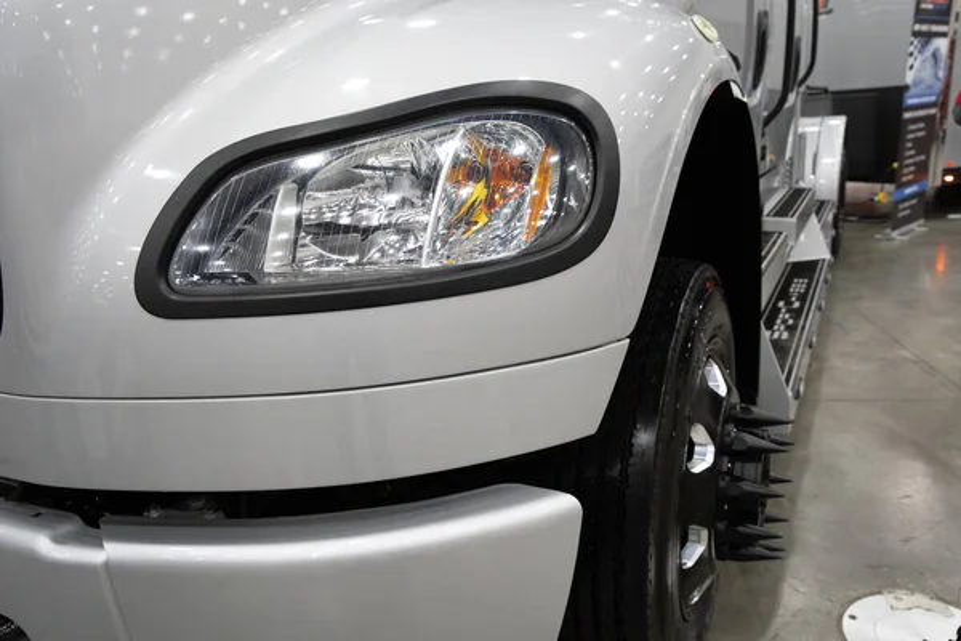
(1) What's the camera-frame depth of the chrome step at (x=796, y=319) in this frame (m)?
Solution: It's roughly 3.265 meters from the lens.
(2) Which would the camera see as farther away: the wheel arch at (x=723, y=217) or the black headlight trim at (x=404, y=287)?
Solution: The wheel arch is further.
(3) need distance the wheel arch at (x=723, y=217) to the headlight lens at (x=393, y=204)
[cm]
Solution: 90.3 centimeters or so.
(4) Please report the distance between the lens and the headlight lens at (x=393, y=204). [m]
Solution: Looks like 1.543 meters.
